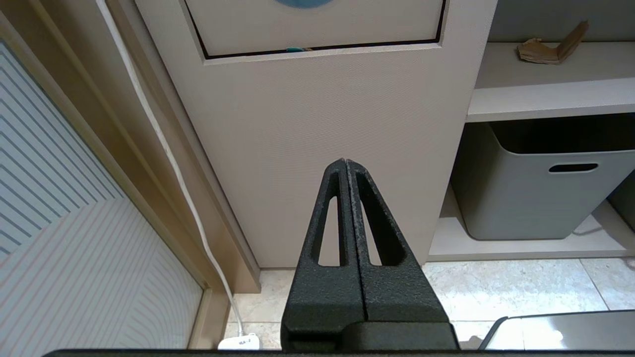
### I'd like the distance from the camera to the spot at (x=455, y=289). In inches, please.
29.2 in

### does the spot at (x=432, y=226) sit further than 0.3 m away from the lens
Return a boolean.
True

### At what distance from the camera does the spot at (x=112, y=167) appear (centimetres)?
46.8 cm

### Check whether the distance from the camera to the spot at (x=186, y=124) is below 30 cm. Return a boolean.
False

